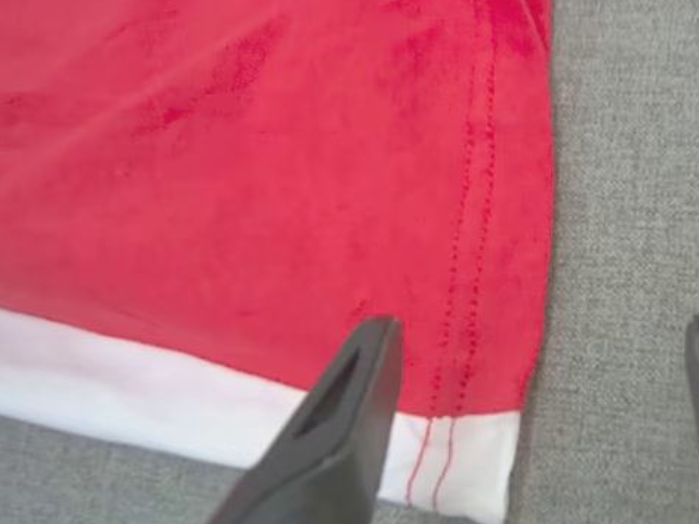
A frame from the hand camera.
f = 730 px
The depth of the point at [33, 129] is 8 in.
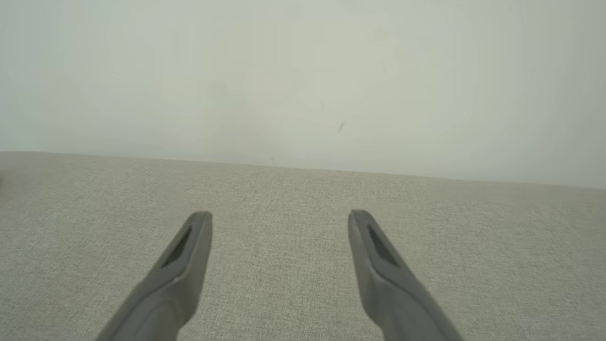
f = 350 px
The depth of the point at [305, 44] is 20 in.
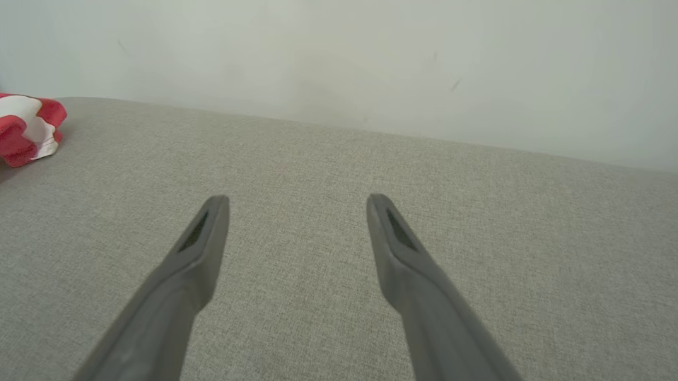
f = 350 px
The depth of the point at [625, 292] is 8 in.
